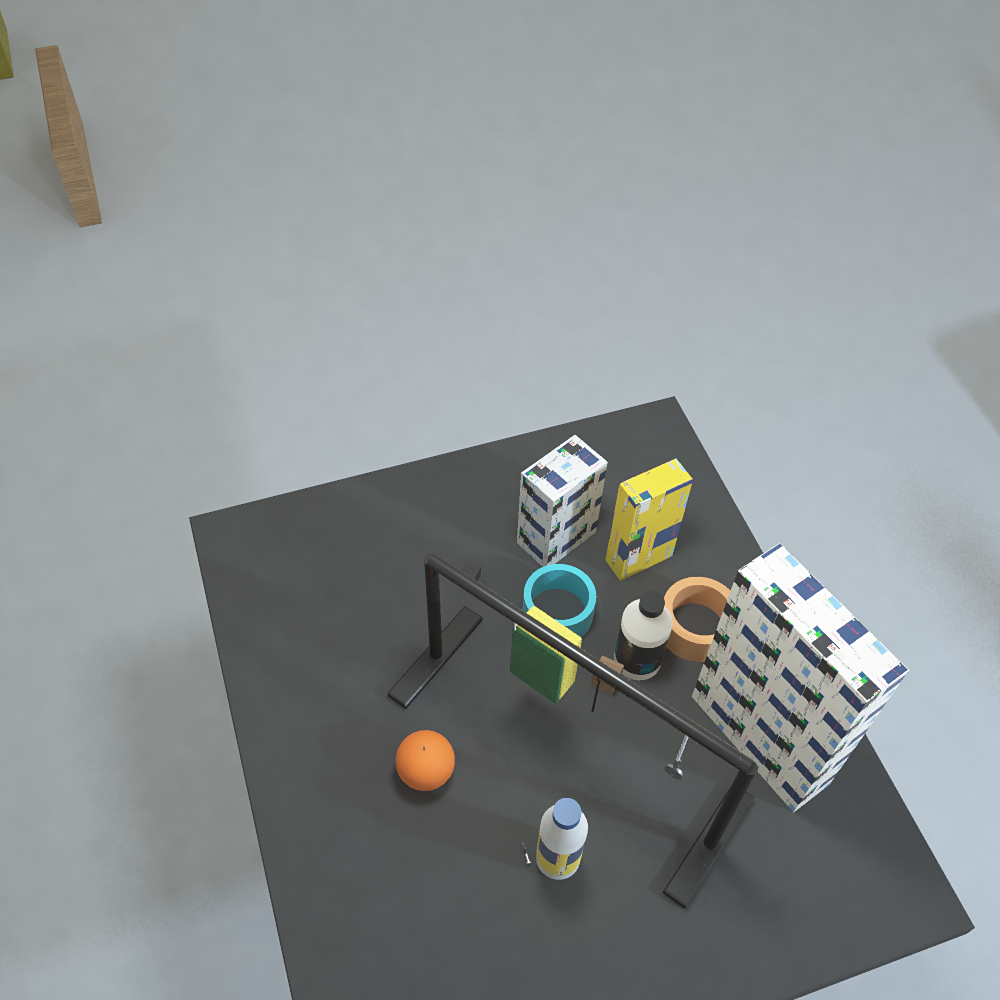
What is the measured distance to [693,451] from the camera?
5.414 feet

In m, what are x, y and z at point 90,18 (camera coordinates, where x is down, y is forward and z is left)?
(-1.540, 3.548, 1.310)

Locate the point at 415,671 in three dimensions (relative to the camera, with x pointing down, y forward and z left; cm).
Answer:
(21.9, 141.4, 10.8)

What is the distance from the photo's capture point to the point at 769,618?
3.816 feet

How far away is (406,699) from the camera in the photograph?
54.76 inches

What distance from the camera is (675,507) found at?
143.0cm

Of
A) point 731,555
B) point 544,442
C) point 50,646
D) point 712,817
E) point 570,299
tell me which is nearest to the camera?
point 712,817

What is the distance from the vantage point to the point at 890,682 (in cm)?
109.6

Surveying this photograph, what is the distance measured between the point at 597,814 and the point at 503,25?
9.696 feet

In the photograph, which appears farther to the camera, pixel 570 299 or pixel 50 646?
pixel 570 299

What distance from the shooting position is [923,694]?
221.5cm

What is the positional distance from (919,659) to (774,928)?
45.67 inches

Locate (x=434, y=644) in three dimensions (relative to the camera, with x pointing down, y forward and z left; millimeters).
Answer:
(181, 1393, 82)

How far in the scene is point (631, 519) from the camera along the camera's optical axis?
1400mm

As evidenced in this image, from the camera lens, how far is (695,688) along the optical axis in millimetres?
1394

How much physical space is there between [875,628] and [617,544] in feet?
3.469

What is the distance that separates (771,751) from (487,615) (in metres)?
0.404

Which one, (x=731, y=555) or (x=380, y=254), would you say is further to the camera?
(x=380, y=254)

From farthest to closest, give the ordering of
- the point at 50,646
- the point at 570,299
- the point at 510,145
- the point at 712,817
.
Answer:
1. the point at 510,145
2. the point at 570,299
3. the point at 50,646
4. the point at 712,817

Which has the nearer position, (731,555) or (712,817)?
(712,817)

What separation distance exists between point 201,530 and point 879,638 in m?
1.430

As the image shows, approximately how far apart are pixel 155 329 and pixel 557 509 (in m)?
1.687

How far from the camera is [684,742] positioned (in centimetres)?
116.0
